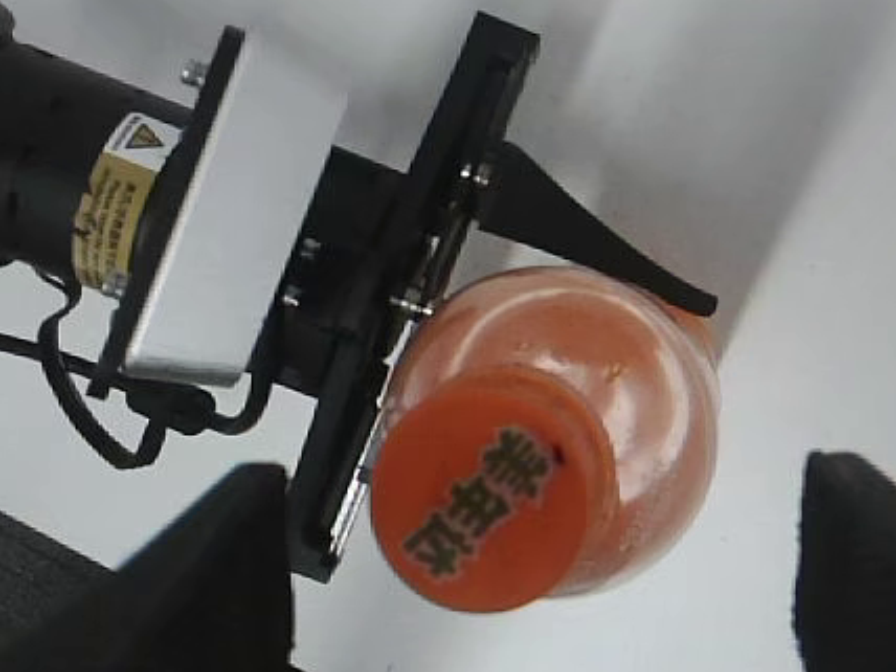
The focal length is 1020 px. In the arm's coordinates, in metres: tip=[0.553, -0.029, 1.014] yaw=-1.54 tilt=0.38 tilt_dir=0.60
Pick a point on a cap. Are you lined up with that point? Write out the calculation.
Cap: pixel (493, 509)
Spot straight below the gripper: (553, 529)
Gap right in the picture ≈ -0.007 m
Gap up in the picture ≈ 0.003 m
Picture right, in the arm's axes = (cos(yaw), sin(yaw)) = (cos(-1.54), sin(-1.54)) = (0.031, -1.000)
Picture up, in the arm's axes = (-sin(yaw), cos(yaw)) = (1.000, 0.031)
Move = gap right · picture right + gap up · picture up = -0.007 · (0.031, -1.000) + 0.003 · (1.000, 0.031) = (0.003, 0.007) m
Target = tip + move = (0.553, -0.029) + (0.003, 0.007) = (0.556, -0.022) m
Distance to move = √(0.003² + 0.007²) = 0.008 m
Lined up (within 0.02 m)? 0.008 < 0.02, so yes
